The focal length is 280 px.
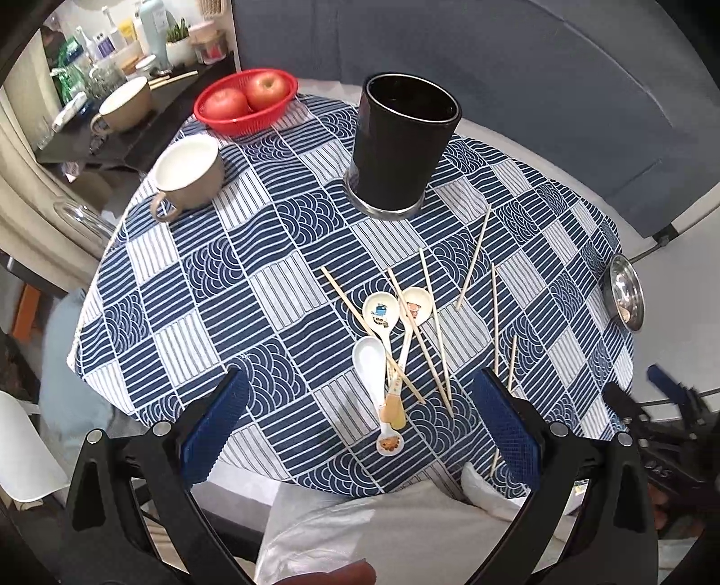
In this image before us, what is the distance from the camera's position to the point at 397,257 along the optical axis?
0.35 meters

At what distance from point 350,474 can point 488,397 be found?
0.774ft

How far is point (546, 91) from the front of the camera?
0.31 meters

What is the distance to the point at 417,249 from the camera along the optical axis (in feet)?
1.16

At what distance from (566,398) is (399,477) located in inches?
11.20

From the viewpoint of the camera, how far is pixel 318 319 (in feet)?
1.01

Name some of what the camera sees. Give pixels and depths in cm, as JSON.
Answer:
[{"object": "beige mug", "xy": [189, 177], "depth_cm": 27.6}, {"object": "black cup", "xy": [400, 149], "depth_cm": 25.1}]

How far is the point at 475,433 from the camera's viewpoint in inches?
11.35

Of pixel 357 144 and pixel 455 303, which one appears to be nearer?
pixel 357 144

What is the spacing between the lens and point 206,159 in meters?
0.28

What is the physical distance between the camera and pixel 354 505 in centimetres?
23.3

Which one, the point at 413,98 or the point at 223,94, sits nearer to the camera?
the point at 413,98

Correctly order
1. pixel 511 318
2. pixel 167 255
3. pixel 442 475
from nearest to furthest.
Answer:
pixel 442 475 < pixel 167 255 < pixel 511 318

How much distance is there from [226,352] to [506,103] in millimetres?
618

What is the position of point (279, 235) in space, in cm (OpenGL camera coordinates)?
(-9.9, 7.2, -33.5)

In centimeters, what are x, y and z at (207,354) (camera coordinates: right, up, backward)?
(-17.3, -7.1, -27.8)

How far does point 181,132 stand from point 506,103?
0.62m

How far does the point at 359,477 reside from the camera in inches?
10.20
